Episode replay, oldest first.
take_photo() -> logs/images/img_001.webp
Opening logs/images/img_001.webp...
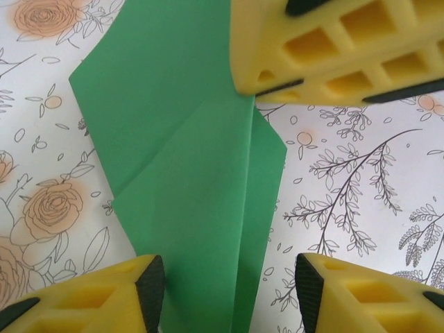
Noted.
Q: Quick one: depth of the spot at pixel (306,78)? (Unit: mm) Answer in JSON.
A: {"estimate_mm": 67}
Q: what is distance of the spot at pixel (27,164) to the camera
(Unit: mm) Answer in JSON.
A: {"estimate_mm": 139}
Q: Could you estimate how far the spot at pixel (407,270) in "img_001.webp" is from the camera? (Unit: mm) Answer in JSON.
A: {"estimate_mm": 132}
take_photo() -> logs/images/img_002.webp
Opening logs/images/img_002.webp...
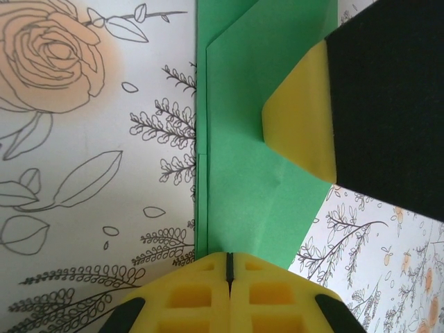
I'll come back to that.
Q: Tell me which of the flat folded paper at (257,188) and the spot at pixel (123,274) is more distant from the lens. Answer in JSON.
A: {"estimate": "flat folded paper at (257,188)"}
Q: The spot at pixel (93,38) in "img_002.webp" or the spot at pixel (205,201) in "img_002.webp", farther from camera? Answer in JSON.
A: {"estimate": "spot at pixel (205,201) in \"img_002.webp\""}
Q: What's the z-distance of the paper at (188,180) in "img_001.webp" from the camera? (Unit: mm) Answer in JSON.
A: {"estimate_mm": 101}
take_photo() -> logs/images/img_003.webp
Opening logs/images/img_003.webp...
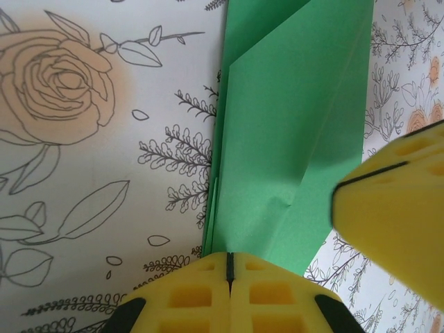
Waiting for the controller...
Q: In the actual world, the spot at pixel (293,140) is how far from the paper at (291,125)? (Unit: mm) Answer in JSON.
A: {"estimate_mm": 6}
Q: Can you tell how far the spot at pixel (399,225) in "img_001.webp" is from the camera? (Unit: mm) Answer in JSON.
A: {"estimate_mm": 141}
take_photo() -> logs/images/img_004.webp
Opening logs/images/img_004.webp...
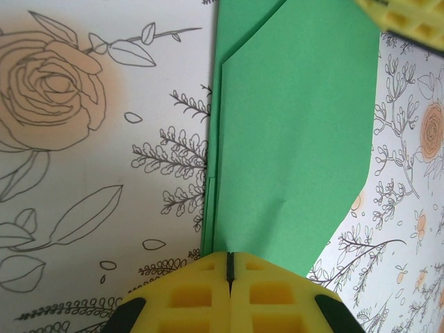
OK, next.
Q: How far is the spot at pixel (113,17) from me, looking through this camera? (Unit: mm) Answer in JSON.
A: {"estimate_mm": 66}
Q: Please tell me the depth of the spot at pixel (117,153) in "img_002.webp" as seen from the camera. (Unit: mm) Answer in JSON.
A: {"estimate_mm": 75}
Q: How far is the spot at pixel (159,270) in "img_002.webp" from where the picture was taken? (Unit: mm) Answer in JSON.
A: {"estimate_mm": 83}
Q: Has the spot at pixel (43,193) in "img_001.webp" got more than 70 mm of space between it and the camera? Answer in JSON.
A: {"estimate": true}
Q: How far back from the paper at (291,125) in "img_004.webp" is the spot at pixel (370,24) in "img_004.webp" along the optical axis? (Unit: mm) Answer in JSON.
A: {"estimate_mm": 21}
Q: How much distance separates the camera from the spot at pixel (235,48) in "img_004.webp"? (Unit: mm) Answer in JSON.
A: {"estimate_mm": 86}
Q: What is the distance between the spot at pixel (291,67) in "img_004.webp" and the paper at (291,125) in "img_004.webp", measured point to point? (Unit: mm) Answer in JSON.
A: {"estimate_mm": 21}
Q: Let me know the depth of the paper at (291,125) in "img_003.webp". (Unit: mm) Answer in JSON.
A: {"estimate_mm": 106}
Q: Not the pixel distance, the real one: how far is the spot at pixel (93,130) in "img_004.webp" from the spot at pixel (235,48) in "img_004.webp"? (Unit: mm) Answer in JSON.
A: {"estimate_mm": 50}
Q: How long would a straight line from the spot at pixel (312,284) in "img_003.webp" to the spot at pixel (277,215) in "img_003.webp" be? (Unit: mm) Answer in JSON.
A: {"estimate_mm": 41}
